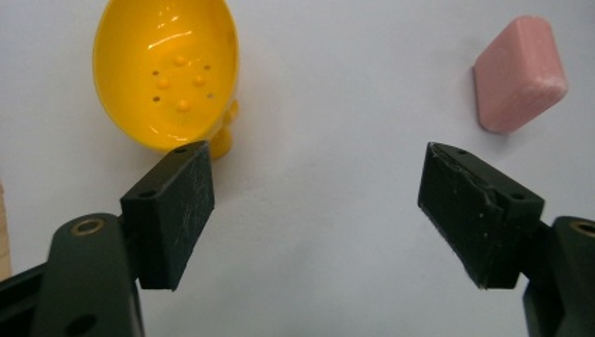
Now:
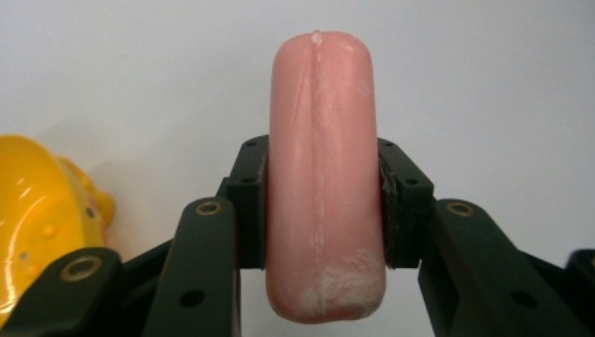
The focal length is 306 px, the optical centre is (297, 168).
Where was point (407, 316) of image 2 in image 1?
hidden
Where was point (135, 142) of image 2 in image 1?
[243, 35]
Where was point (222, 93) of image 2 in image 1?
[318, 20]
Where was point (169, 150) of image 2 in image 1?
[270, 47]
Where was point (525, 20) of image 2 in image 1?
[563, 30]
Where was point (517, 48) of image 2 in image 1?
[556, 46]
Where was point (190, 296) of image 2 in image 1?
on the gripper
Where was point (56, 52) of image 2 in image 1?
out of view
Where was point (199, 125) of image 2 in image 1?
[298, 37]
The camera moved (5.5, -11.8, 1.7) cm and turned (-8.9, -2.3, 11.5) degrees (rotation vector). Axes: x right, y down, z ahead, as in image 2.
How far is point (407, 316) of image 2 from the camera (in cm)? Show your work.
In image 1: hidden, so can't triangulate
Estimated depth ≈ 18.5 cm
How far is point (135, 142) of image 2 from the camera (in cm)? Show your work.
In image 1: (243, 35)
Lens distortion: small
With the camera's turn undone = (243, 35) rotated by (8.9, 2.3, -11.5) degrees = (219, -11)
Parallax in y = -11 - 142 = -153 px
Pixels from centre = -11 - 168 = -179 px
Depth = (focal length × move down - pixels from centre × move ahead) / parallax = (306 × (-11.8) - (-179) × 1.7) / (-153) = (-3610.8 - (-304.3)) / (-153) = -3306.5 / (-153) = 21.6 cm
